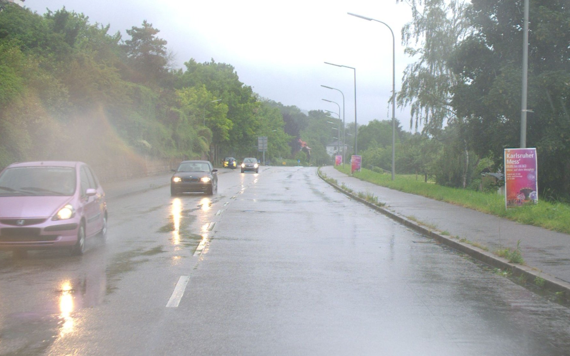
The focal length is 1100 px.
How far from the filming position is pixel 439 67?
74.6 meters

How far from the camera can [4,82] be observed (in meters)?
33.7

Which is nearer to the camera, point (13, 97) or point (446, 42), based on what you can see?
point (13, 97)

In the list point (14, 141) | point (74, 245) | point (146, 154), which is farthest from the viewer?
point (146, 154)

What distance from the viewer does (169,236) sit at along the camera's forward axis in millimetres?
21457

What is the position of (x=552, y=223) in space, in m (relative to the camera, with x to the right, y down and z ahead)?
(5.55, 0.94, 22.93)

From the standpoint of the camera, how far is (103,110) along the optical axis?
1819 inches

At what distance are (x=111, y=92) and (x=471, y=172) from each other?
37.1 meters

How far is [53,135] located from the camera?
39.7 metres

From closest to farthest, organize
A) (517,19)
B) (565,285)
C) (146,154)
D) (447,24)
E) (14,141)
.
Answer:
(565,285), (14,141), (517,19), (146,154), (447,24)

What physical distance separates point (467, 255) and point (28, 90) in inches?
774

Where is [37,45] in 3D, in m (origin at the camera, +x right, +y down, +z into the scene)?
(-10.40, -5.52, 46.29)

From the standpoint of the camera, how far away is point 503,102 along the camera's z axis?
40.3 m

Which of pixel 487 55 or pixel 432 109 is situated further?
pixel 432 109

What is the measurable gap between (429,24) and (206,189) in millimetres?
34502

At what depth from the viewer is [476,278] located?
14976mm

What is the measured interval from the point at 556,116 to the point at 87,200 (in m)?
25.8

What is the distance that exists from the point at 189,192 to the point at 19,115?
13.8 m

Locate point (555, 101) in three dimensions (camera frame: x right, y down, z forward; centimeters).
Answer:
(1008, -282, 4125)

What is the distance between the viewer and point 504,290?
1328 cm

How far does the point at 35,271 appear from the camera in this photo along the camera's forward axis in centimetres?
1739

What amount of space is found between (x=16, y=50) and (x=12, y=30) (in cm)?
825

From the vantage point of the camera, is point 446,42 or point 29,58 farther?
point 446,42
